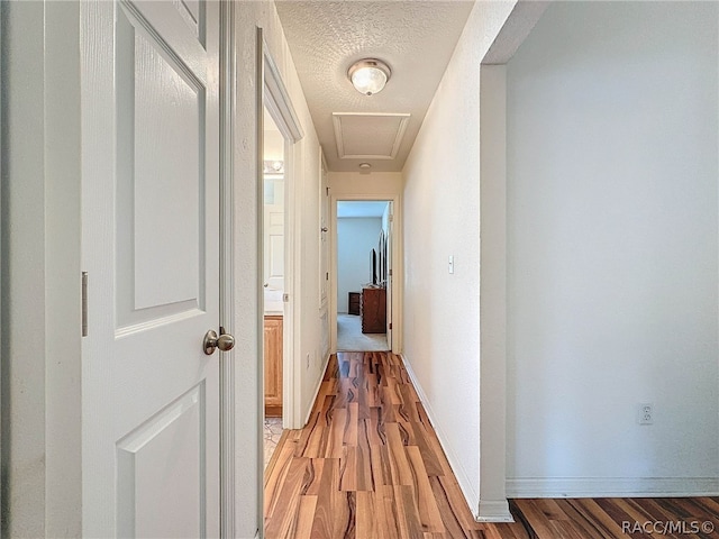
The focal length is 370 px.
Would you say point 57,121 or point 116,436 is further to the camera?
point 116,436

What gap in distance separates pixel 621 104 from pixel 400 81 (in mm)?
1253

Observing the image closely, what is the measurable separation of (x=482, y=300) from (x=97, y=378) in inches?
55.0

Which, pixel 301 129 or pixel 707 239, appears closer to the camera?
pixel 707 239

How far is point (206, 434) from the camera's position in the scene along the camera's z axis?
3.17ft

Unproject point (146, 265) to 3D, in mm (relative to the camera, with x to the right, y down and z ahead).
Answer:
(-404, -7, 701)

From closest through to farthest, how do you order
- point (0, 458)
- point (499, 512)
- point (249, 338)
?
point (0, 458), point (249, 338), point (499, 512)

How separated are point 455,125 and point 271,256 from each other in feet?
5.96

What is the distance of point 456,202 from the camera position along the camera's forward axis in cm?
202

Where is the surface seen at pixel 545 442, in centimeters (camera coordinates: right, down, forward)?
(91, 85, 180)

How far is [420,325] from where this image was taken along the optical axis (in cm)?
320

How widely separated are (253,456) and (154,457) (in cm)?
70

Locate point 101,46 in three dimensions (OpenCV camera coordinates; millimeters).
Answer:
(-397, -343, 569)

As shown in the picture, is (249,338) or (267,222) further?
(267,222)

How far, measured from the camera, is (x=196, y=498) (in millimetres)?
905

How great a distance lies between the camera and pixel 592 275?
5.91ft

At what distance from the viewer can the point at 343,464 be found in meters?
2.04

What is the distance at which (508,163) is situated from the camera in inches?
70.4

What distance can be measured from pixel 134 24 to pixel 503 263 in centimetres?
145

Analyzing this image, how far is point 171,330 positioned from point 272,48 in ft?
4.73

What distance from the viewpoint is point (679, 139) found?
1.81m

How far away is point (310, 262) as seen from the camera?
2.94 metres

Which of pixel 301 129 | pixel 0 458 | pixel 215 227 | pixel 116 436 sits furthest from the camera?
pixel 301 129
